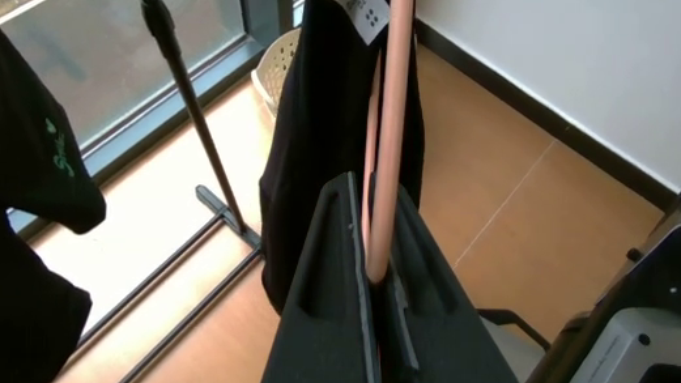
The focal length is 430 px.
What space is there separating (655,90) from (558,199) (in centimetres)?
39.8

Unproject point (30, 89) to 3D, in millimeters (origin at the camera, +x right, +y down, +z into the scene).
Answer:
(-461, -152, 618)

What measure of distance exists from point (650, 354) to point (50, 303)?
608 millimetres

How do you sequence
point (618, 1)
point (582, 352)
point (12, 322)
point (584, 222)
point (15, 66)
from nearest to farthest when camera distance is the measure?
point (582, 352) < point (12, 322) < point (15, 66) < point (618, 1) < point (584, 222)

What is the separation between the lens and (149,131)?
138.5 cm

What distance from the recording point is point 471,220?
1.34m

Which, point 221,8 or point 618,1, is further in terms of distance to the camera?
point 221,8

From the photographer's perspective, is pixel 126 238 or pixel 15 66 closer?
pixel 15 66

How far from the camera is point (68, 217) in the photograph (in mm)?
596

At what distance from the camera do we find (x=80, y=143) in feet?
4.42

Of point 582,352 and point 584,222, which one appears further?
point 584,222

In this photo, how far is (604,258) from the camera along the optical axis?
4.290 feet

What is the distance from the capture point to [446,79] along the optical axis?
1609 millimetres

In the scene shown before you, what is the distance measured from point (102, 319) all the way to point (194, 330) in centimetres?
24.9

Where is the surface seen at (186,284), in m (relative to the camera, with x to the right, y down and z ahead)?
(-0.446, 0.267, 1.199)

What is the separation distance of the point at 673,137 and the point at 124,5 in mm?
1582

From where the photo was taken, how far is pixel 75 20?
3.552ft

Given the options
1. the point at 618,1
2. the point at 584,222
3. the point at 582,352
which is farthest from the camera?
the point at 584,222

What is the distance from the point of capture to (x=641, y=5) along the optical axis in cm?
107.7

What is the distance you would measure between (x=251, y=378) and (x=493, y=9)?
4.303 ft

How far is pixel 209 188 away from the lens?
1348 millimetres

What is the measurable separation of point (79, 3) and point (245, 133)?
0.58m

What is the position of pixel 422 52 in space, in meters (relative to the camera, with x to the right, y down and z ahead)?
(0.316, -0.536, 1.668)
